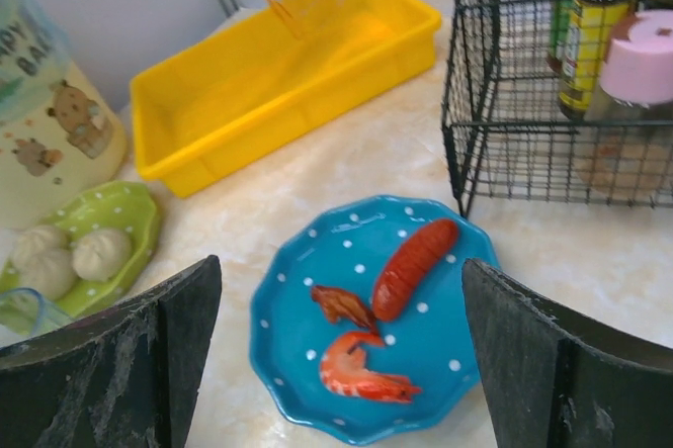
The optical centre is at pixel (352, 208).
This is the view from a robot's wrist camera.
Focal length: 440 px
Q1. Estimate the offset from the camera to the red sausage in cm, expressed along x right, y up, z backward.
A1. (5.0, -3.4, -32.7)

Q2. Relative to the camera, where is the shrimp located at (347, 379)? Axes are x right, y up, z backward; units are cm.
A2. (-0.3, -11.6, -29.6)

